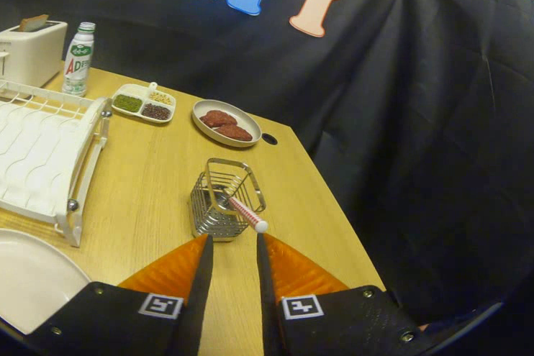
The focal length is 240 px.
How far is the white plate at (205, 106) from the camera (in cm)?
64.1
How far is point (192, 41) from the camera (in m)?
0.743
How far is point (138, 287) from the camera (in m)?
0.077
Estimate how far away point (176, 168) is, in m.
0.394
